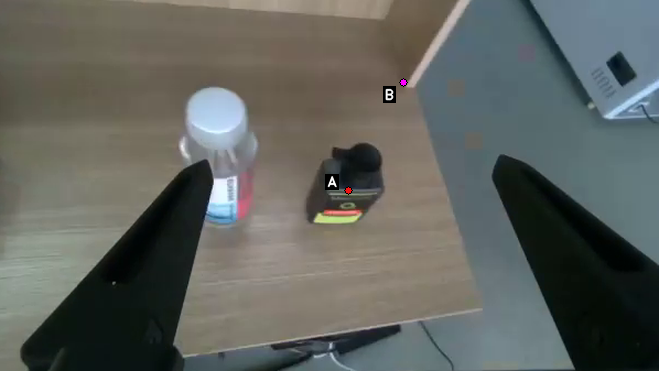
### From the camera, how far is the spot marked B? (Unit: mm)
581 millimetres

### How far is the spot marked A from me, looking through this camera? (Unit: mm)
367 millimetres

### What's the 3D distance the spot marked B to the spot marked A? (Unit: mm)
292 millimetres

